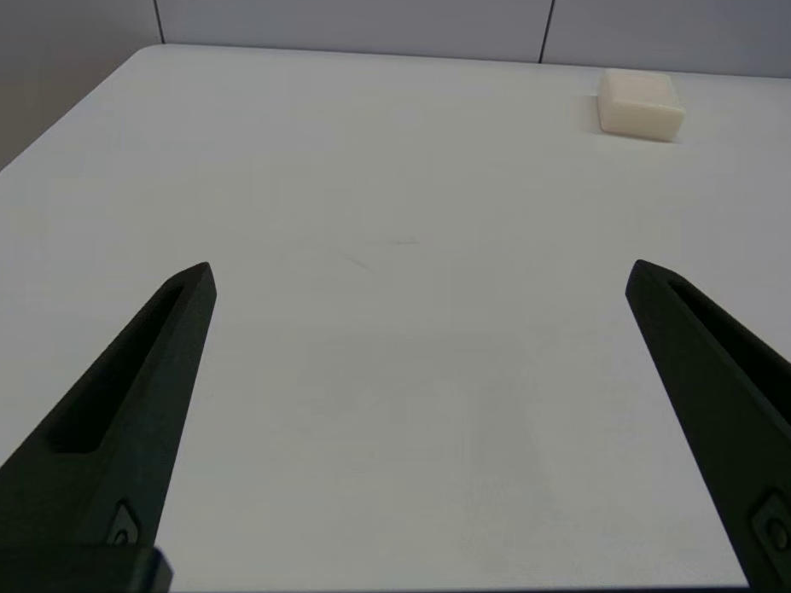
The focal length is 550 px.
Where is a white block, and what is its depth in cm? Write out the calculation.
Location: (642, 112)
Edges: (597, 98), (683, 109)
Size in the image = √((683 - 597)² + (109 - 98)²) = 87 px
True size ≈ 6.8 cm
Depth = focal length · true size / size in the image = 550 · 6.8 / 87 = 43.0 cm
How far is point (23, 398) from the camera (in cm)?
23.7
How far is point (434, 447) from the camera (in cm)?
22.6
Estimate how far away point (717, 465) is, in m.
0.090
